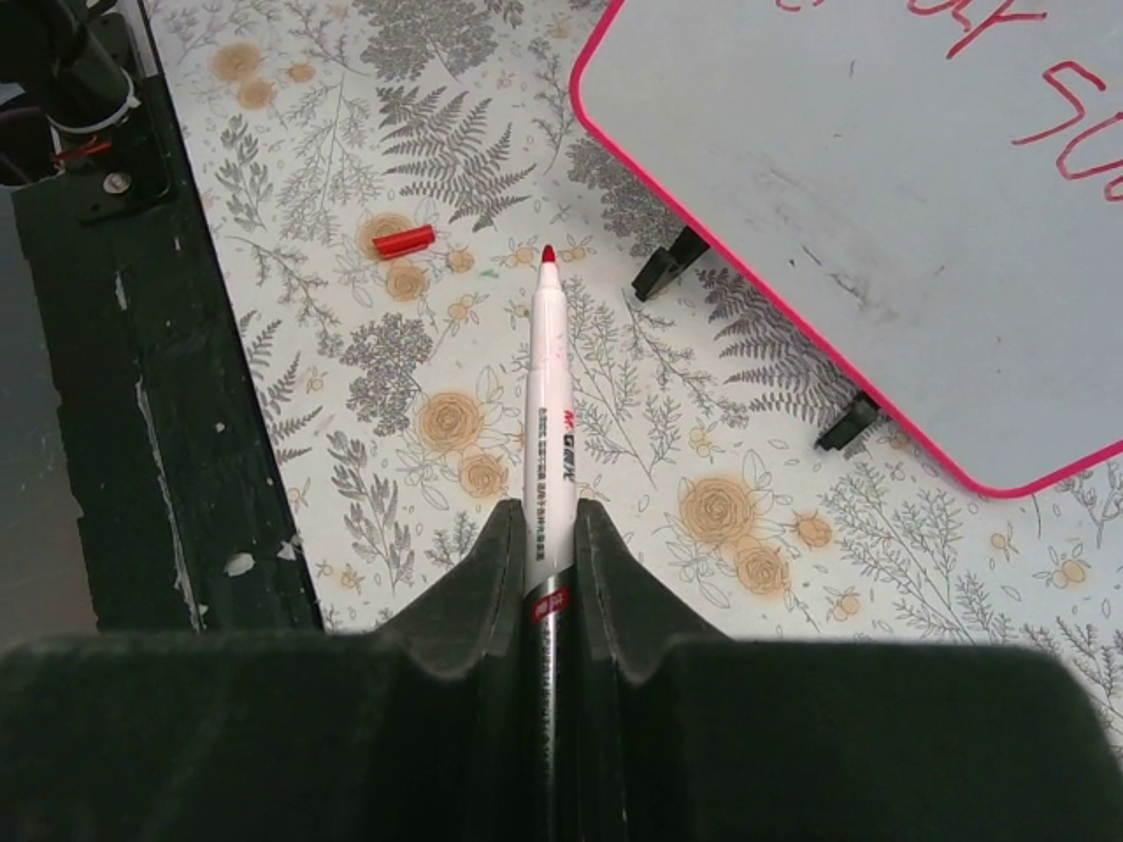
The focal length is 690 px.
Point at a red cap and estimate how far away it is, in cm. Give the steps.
Pixel: (399, 244)
Edge pixels: (377, 250), (435, 235)
Apparent span = sqrt((435 - 377)^2 + (250 - 235)^2) = 60 px
True span: about 4.0 cm
Depth = focal length * true span / apparent span = 690 * 4.0 / 60 = 46.0 cm
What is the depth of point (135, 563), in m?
0.405
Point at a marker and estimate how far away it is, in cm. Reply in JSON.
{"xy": [551, 448], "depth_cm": 13.2}
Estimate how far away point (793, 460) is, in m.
0.415
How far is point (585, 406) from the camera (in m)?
0.431
